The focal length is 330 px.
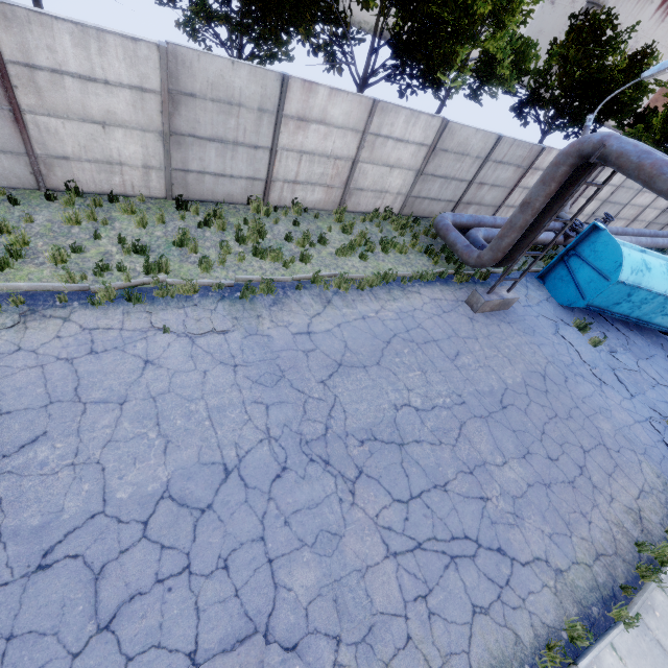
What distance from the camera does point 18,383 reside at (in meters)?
5.38

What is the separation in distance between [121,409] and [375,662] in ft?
17.3

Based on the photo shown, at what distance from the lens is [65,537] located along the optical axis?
4.34 meters

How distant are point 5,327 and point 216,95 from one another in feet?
23.0

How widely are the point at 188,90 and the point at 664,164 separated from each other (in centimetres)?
1063

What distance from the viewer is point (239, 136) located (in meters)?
9.36

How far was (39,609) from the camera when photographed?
3867mm

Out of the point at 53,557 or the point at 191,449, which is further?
the point at 191,449

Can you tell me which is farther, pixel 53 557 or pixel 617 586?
pixel 617 586

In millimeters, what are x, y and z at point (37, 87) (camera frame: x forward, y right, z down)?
(6988, -6213, -5165)

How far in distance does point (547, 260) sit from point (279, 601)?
54.5 ft

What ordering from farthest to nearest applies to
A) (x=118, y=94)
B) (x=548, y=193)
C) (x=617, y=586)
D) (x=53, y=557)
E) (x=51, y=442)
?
1. (x=548, y=193)
2. (x=118, y=94)
3. (x=617, y=586)
4. (x=51, y=442)
5. (x=53, y=557)

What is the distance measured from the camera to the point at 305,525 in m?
5.28

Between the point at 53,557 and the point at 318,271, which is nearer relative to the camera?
the point at 53,557

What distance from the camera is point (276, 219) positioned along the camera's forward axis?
10.7 metres

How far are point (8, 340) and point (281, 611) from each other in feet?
20.5

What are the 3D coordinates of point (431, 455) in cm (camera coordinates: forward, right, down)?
(682, 199, 248)

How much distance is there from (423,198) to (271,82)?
7.45m

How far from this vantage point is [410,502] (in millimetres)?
6043

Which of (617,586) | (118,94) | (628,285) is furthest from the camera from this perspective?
(628,285)

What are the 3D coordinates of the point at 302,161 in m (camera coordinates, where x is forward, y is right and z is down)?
(10.62, -1.01, -5.49)

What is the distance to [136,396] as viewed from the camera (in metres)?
5.81

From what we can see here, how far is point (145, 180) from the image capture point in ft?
30.3
